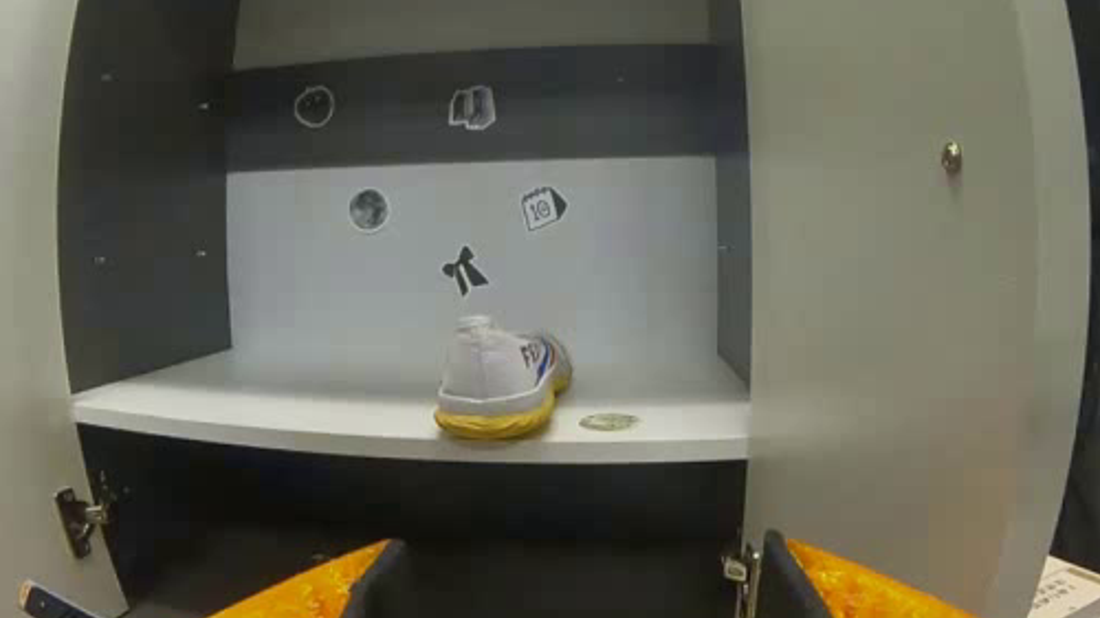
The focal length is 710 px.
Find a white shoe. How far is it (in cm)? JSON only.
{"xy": [502, 368], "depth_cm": 38.3}
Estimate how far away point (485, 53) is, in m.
0.65
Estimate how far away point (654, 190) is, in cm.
65.2
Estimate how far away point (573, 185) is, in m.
0.65
